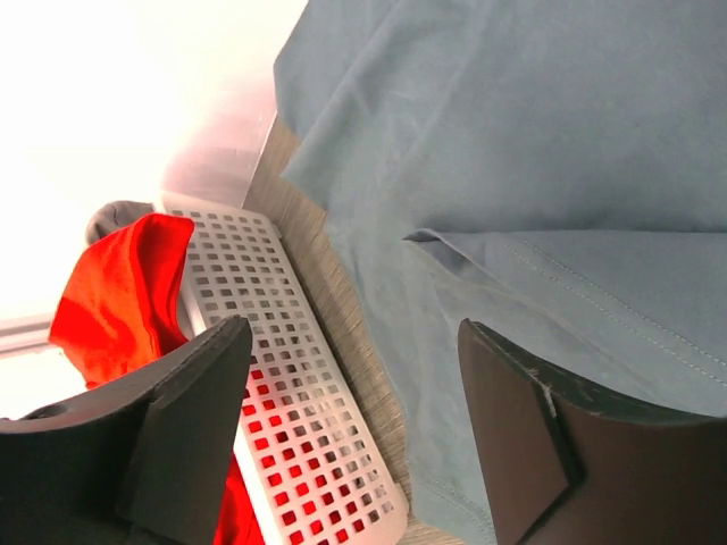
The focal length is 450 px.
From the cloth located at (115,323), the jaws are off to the right as seen in the photo.
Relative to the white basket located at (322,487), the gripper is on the right.
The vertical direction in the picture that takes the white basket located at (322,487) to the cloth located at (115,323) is up.
